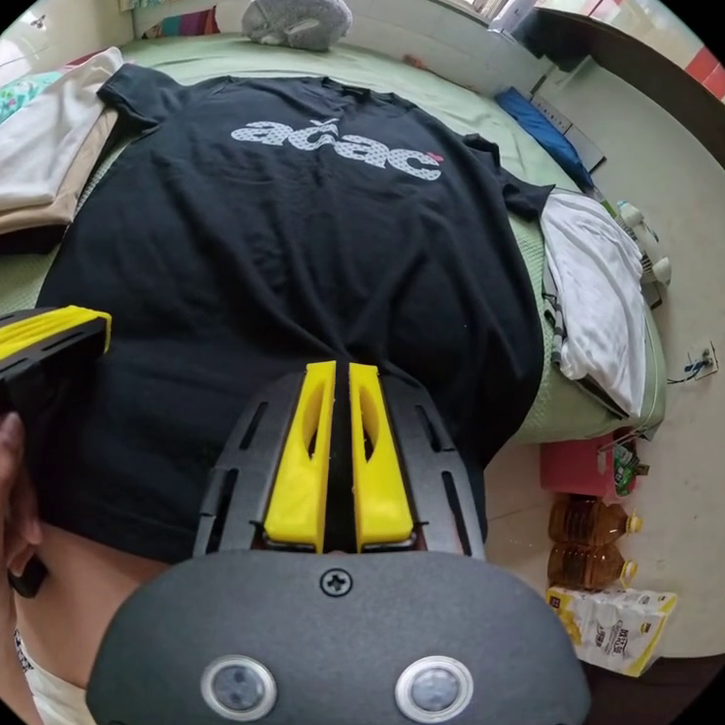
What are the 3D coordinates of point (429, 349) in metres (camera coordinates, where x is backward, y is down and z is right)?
(-0.218, -0.011, 0.055)

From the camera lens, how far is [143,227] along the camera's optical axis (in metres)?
0.175

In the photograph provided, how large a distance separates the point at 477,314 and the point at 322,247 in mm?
149

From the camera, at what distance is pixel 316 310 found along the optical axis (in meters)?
0.193

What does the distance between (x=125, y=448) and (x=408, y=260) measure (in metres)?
0.265

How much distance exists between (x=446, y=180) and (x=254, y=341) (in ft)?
1.035

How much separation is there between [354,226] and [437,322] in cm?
11.4

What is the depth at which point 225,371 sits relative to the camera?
6.50 inches

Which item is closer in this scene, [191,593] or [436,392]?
[191,593]

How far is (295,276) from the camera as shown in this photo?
0.646ft

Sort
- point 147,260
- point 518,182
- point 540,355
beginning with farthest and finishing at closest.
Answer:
point 518,182 > point 540,355 > point 147,260

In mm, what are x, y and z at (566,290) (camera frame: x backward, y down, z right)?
(-279, -92, 256)

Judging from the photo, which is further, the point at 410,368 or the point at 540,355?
the point at 540,355

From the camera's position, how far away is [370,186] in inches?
10.28

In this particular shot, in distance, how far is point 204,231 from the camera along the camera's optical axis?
0.188 m

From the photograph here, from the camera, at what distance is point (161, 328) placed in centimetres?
16.0

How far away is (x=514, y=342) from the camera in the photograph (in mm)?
241

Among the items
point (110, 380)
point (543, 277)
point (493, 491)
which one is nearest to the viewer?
point (110, 380)

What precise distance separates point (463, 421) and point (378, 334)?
11.0cm

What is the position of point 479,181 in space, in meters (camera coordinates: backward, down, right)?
(-0.298, -0.241, 0.159)

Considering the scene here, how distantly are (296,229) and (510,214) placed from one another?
1.035ft

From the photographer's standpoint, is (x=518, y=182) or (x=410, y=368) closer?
(x=410, y=368)

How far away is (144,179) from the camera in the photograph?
0.189m
